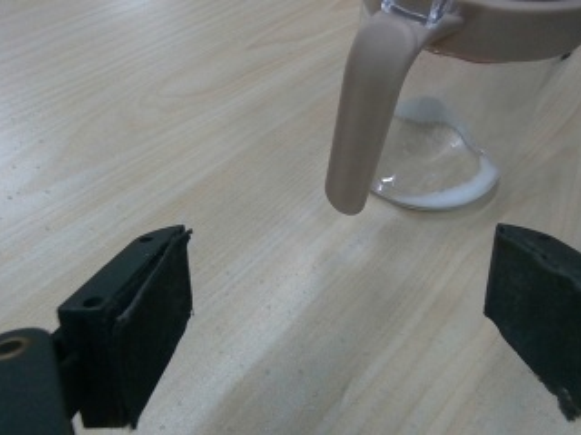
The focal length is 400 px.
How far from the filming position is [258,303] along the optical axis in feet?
0.498

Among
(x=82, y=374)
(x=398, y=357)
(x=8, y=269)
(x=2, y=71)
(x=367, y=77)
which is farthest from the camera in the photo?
(x=2, y=71)

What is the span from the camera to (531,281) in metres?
0.069

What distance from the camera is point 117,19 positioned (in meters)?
0.284

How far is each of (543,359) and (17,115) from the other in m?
0.256

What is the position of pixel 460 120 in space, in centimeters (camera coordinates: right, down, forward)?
(9.7, -5.5, 21.9)

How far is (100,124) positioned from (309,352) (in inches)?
6.42

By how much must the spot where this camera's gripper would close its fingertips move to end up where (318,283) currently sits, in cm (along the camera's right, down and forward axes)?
(-0.4, 1.9, 4.5)

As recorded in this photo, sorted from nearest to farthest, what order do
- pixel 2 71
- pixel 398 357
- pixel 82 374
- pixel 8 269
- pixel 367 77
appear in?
pixel 82 374, pixel 367 77, pixel 398 357, pixel 8 269, pixel 2 71

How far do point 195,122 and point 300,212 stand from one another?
8.4 centimetres

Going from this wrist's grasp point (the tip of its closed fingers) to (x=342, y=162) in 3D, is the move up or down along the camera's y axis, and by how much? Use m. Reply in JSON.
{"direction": "up", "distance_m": 0.026}

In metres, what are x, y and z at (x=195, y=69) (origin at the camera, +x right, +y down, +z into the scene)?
(-0.059, -0.092, 0.247)

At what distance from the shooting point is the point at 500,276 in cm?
8.0

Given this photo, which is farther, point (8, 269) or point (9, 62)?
point (9, 62)

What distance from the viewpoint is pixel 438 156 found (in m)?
0.201

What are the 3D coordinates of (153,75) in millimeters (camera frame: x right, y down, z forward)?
(-83, -87, 243)

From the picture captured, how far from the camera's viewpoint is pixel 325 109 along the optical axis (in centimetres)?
22.6

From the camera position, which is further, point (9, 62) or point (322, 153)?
point (9, 62)

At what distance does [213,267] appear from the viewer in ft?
0.530

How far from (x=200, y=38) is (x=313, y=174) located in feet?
0.476

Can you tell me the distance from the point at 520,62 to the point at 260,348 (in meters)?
0.128

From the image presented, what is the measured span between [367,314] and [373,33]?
9.8 centimetres

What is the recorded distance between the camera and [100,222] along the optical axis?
0.175 meters

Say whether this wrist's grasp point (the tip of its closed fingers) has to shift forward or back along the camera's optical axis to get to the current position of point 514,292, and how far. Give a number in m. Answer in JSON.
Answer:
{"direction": "back", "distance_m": 0.038}

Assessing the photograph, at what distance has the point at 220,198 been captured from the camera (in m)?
0.184

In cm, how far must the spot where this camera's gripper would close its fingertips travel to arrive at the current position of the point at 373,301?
5.0
